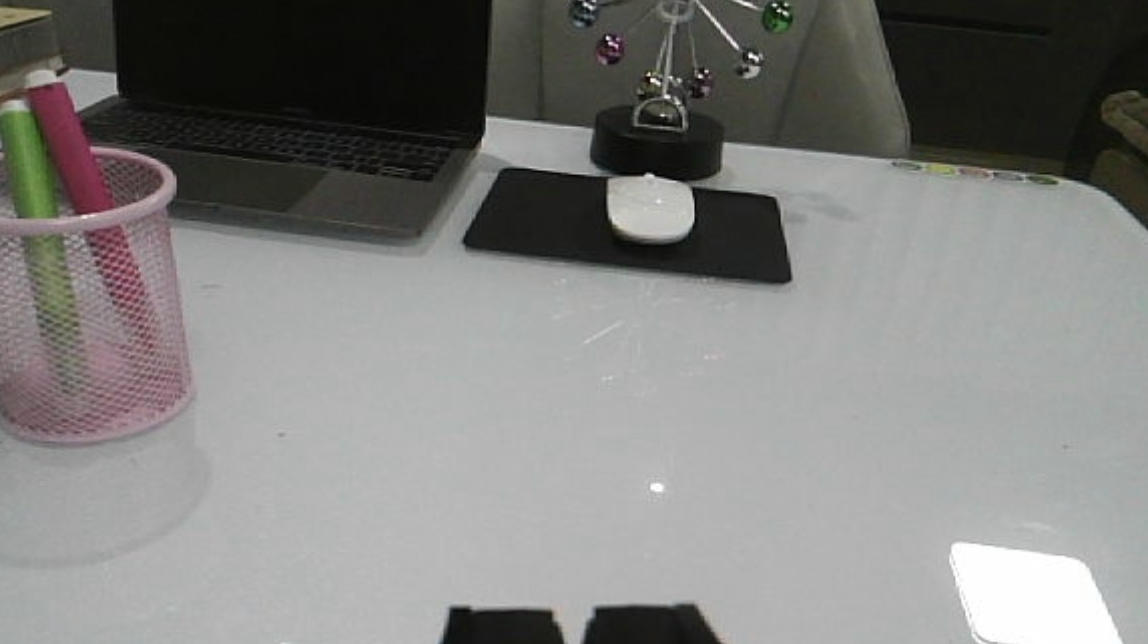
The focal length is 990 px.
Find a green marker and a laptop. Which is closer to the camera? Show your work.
Green marker: at (31, 177), depth ≈ 40.8 cm
Laptop: at (308, 89), depth ≈ 78.6 cm
Comparison: 40.8 < 78.6
Answer: green marker
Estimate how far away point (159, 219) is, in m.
0.396
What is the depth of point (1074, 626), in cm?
36.4
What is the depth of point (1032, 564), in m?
0.393
